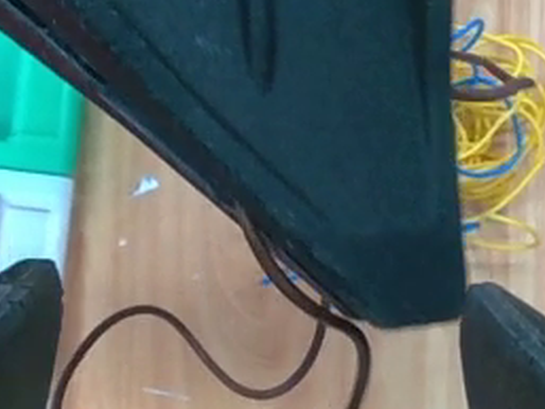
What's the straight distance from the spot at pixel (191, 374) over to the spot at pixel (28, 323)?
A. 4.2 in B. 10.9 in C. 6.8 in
B
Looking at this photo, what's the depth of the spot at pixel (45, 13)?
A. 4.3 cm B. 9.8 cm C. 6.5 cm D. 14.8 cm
B
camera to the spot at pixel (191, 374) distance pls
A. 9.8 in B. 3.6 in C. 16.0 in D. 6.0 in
C
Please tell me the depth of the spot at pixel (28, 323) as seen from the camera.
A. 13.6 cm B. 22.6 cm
A
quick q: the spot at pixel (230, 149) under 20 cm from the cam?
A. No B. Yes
B
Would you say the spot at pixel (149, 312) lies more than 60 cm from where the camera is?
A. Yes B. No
B
